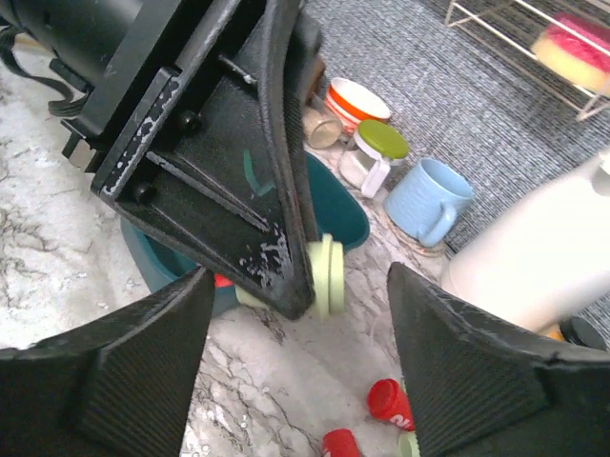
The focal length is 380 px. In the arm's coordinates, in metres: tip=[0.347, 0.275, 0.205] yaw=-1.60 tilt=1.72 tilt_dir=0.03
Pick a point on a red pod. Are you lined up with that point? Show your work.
Red pod: at (339, 443)
Spot straight below the gripper: (293, 276)
Offset right in the picture ~ 0.104 m
Offset up in the picture ~ 0.005 m, after correcting for the viewing angle (in raw pixels, the point is below the landing spot)
Picture right, in the arm's axes = (cos(yaw), sin(yaw)) = (cos(-1.60), sin(-1.60)) = (-0.029, -1.000)
Picture up, in the arm's axes = (-sin(yaw), cos(yaw)) = (1.000, -0.029)
Move = offset right * picture right + offset up * picture up = 0.104 * (-0.029, -1.000) + 0.005 * (1.000, -0.029) = (0.002, -0.104) m
Target = tip + move = (0.347, 0.275) + (0.002, -0.104) = (0.349, 0.171) m
Distance to move = sqrt(0.002**2 + (-0.104)**2) = 0.104 m
Lined up (within 0.02 m)? 0.104 >= 0.02, so no
